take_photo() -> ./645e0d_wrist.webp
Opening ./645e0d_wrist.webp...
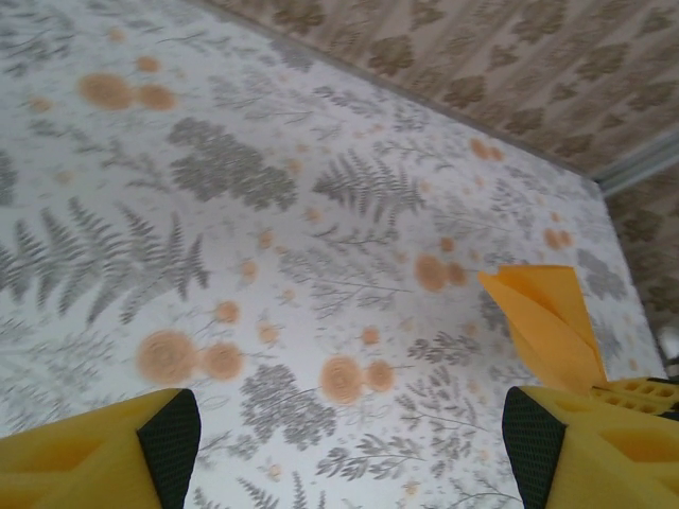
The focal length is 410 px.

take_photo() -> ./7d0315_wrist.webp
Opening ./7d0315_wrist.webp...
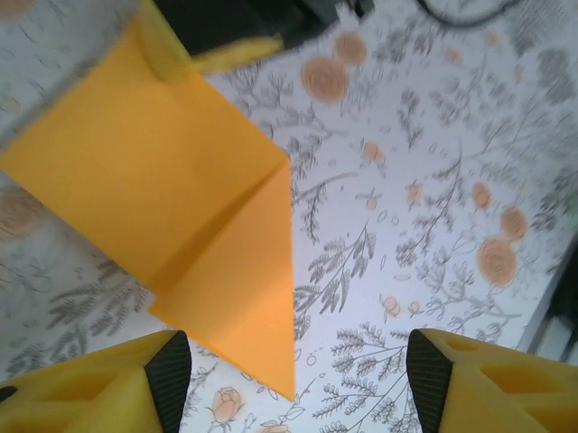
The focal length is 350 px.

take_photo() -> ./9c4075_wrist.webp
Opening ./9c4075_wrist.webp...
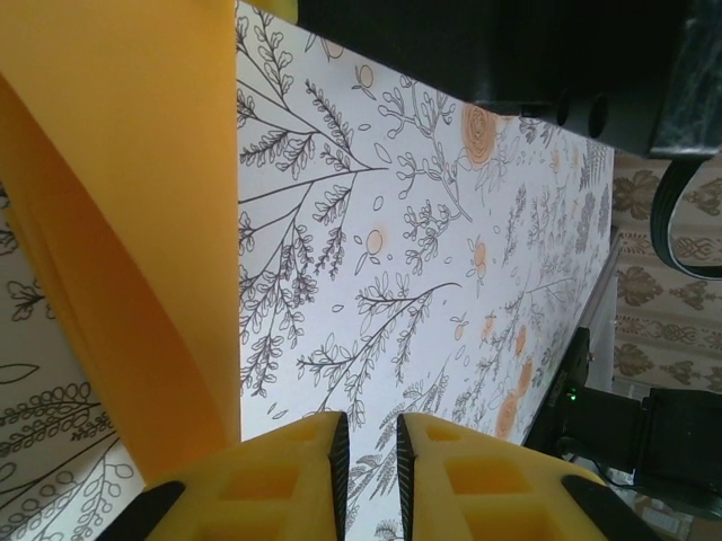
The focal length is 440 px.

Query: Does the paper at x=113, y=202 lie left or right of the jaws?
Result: left
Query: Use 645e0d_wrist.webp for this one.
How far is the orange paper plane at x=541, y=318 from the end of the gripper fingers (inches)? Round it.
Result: It's 11 in.
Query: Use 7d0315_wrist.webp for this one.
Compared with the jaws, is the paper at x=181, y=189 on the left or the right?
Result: Easy: left.
